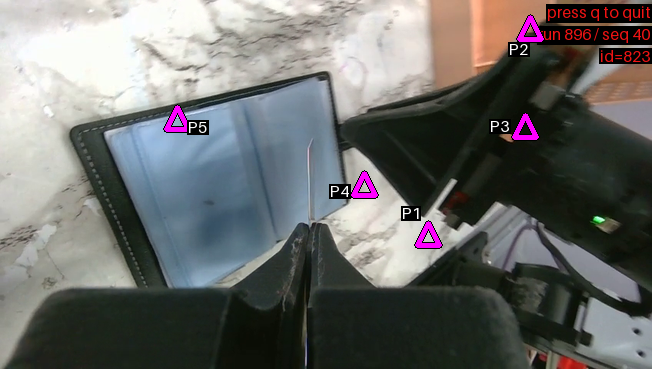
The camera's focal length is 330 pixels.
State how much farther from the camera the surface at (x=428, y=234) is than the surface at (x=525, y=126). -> 24.7 centimetres
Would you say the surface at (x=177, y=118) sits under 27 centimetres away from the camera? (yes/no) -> yes
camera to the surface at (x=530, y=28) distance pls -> 31.5 centimetres
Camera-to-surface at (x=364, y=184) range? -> 29.0 centimetres
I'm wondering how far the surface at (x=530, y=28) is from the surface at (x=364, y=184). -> 22.1 centimetres
